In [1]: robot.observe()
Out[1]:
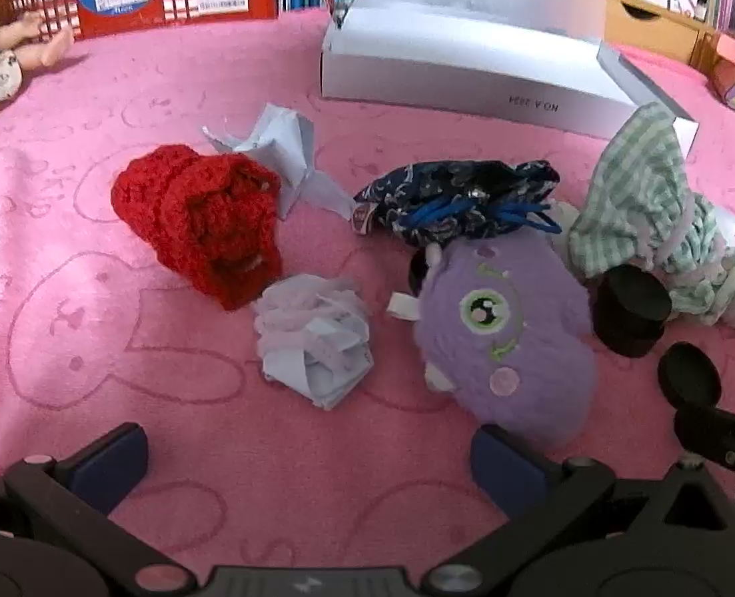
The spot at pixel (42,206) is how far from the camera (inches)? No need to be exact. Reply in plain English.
9 in, roughly.
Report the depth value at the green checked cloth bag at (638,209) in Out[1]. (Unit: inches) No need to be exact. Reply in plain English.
It's 7 in away.
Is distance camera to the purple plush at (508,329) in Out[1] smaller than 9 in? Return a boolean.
True
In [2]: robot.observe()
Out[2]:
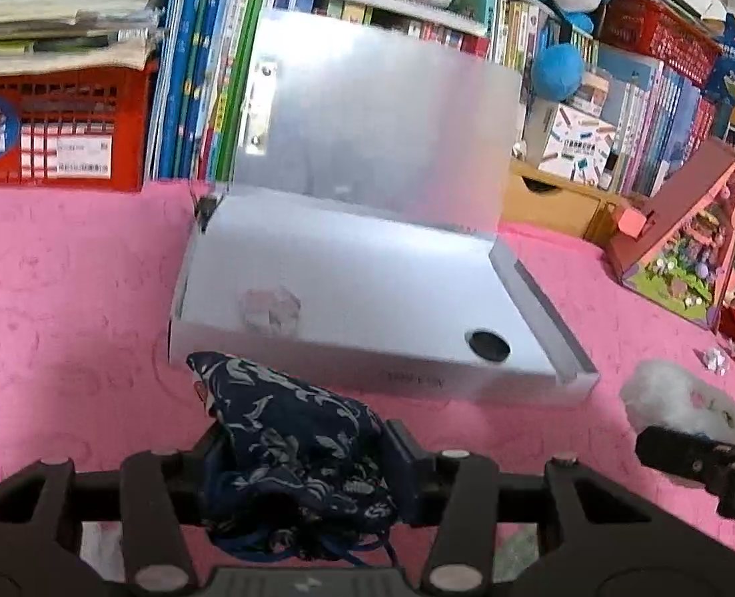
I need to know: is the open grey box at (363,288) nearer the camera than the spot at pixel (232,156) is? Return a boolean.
True
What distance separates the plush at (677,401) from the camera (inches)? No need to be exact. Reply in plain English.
8 in.
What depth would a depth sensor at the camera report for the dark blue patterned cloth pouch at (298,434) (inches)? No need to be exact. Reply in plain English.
The camera is 5 in from the dark blue patterned cloth pouch at (298,434).
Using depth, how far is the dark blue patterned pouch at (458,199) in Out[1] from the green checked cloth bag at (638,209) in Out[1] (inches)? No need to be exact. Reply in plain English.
It comes to 3 in.
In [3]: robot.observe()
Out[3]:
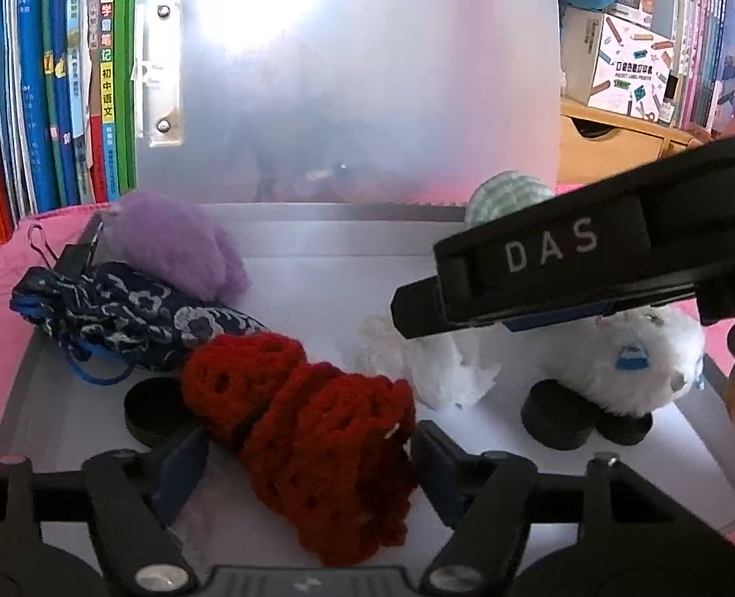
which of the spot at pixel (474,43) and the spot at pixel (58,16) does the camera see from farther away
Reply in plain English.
The spot at pixel (474,43) is the farther one.
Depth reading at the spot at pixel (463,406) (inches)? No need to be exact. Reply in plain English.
Somewhere near 8 in.
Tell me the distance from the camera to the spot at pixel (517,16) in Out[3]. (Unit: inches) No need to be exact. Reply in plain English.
Depth: 13 in.
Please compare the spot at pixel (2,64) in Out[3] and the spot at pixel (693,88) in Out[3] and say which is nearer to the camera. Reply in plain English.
Pretty sure it's the spot at pixel (2,64) in Out[3].
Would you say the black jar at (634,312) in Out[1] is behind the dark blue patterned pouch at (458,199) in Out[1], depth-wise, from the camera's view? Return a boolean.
True
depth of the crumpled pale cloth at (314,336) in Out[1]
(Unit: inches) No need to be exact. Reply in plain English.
Close to 6 in.
